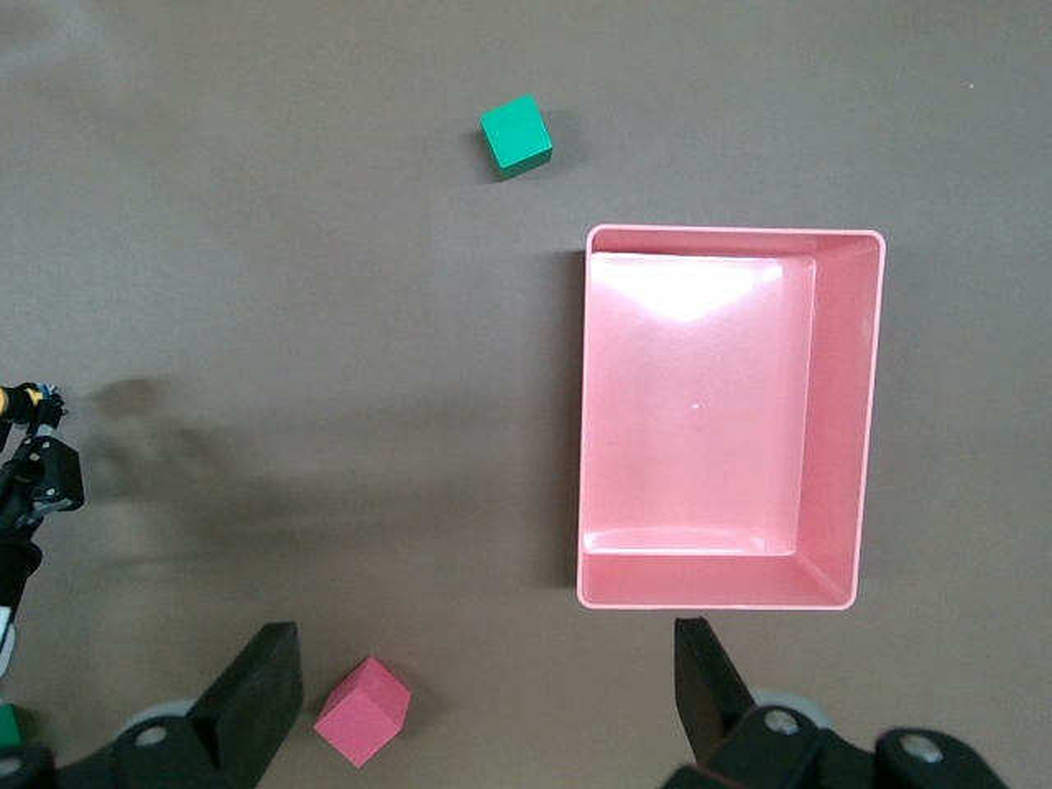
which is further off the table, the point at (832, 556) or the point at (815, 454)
The point at (832, 556)
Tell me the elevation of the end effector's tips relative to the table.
46.5 cm
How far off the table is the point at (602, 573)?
3.7 cm
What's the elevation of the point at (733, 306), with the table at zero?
0.0 cm
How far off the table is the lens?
61.9 cm
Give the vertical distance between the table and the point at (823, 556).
5.0 cm
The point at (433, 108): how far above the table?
0.0 cm
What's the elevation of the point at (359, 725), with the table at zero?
6.3 cm
